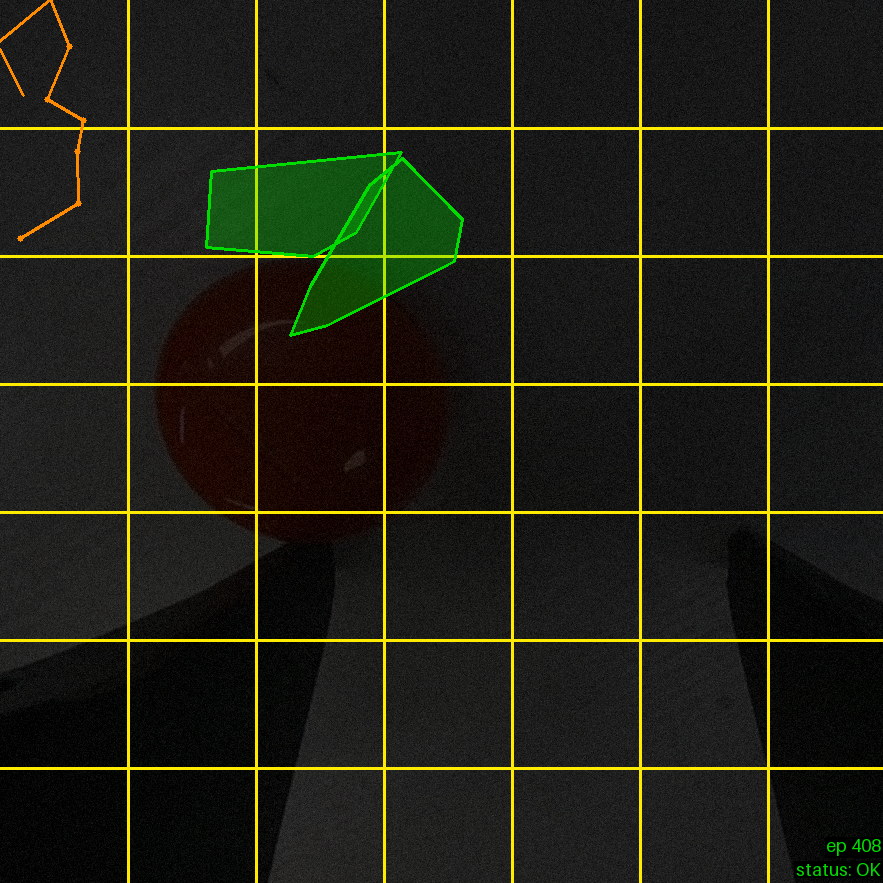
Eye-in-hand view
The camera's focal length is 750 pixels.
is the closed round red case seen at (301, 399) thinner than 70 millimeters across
yes
